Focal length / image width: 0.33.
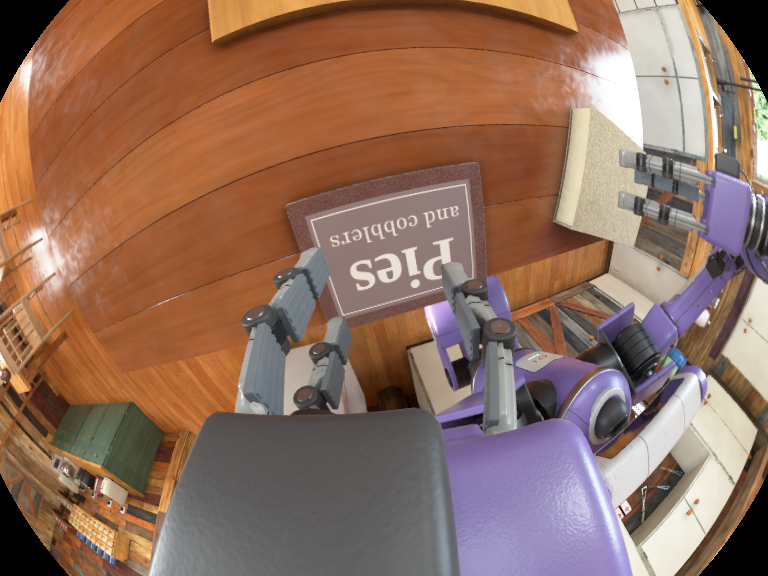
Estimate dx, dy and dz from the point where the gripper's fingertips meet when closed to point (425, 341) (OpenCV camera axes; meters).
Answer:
(0.274, 0.349, 1.524)

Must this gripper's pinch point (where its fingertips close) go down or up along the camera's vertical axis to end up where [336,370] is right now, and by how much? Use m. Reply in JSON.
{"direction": "down", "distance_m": 0.040}

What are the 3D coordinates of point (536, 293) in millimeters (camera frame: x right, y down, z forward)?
(1152, 42, 1708)

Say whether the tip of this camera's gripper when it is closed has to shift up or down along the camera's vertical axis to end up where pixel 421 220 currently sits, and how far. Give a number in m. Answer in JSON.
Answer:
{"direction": "up", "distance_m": 0.098}

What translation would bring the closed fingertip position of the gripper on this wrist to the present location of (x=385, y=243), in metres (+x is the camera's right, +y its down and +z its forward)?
(-0.001, -0.067, 0.181)

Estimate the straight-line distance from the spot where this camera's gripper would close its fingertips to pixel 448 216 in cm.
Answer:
22.4

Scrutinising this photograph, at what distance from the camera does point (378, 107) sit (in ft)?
0.860

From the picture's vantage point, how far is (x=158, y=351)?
35.3 cm

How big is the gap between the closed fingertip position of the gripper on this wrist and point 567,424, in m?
0.125

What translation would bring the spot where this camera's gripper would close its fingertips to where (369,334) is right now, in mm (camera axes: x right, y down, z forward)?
(-93, 281, 1426)

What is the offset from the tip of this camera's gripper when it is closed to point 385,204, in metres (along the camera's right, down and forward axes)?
(-0.001, -0.113, 0.157)

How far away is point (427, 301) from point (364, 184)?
197 millimetres

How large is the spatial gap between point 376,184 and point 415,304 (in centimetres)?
18.6

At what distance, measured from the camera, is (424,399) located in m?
1.316

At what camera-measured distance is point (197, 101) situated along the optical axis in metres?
0.205

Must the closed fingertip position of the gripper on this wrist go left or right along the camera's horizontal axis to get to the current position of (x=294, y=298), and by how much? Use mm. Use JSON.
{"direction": "left", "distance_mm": 43}

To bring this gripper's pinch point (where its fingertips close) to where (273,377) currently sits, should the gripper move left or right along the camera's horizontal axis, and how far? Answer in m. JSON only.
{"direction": "left", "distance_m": 0.041}

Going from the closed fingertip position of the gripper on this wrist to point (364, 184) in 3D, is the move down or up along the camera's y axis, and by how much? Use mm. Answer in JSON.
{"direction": "up", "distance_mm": 134}

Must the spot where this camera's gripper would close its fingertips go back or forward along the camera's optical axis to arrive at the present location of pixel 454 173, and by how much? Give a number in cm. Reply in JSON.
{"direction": "forward", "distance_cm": 15.2}

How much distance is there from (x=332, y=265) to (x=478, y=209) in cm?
21.8
